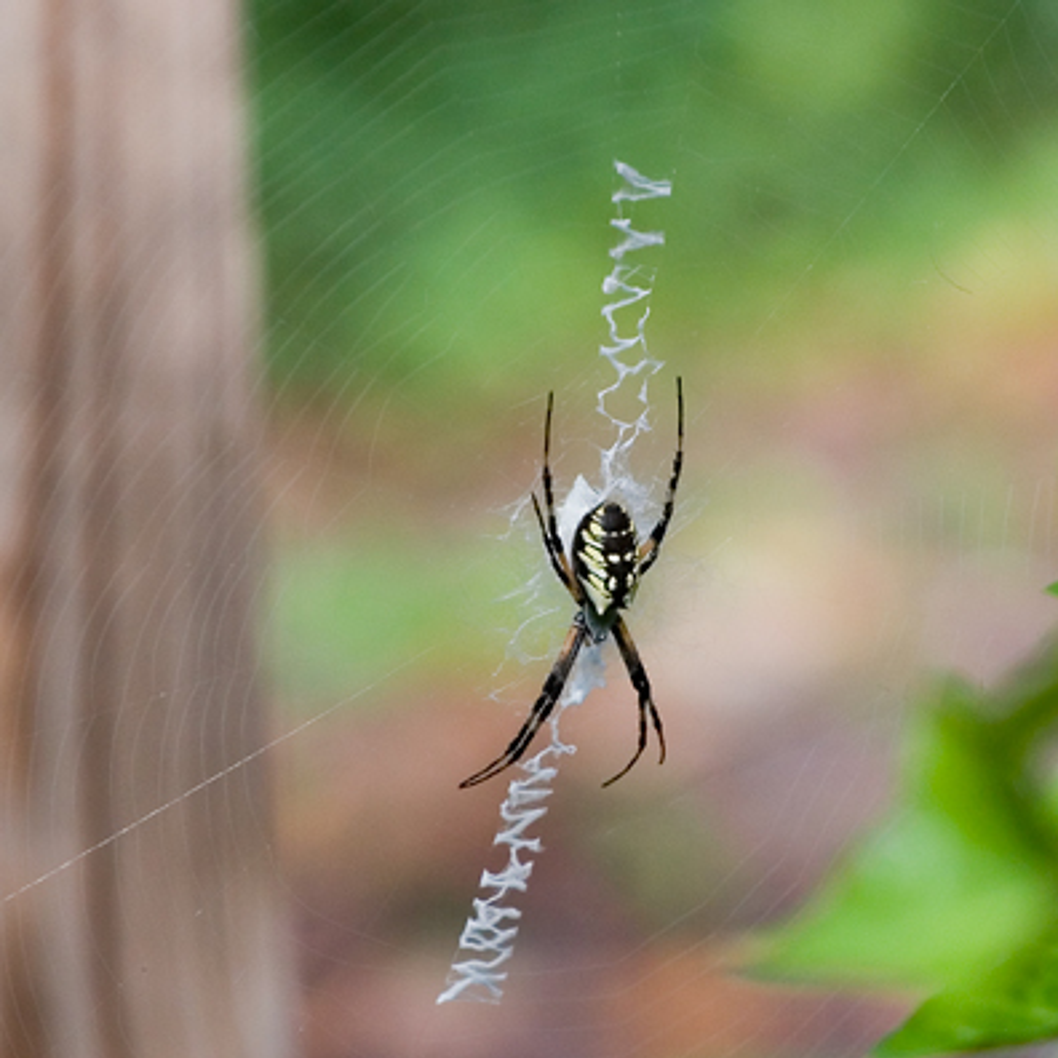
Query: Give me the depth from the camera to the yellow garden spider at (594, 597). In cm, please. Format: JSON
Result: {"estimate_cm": 32.2}
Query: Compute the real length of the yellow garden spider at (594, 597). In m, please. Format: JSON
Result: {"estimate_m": 0.065}
